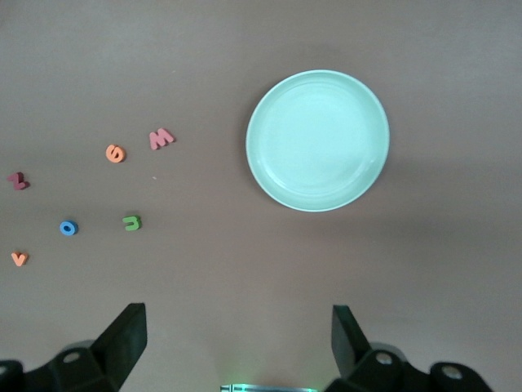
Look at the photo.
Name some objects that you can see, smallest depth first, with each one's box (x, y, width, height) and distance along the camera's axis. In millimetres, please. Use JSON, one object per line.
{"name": "turquoise plate", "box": [246, 70, 143, 142], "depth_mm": 461}
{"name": "orange letter", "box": [106, 145, 20, 18], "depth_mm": 474}
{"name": "blue letter O", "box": [60, 220, 18, 16], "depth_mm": 520}
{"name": "orange letter", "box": [11, 252, 18, 15], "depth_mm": 537}

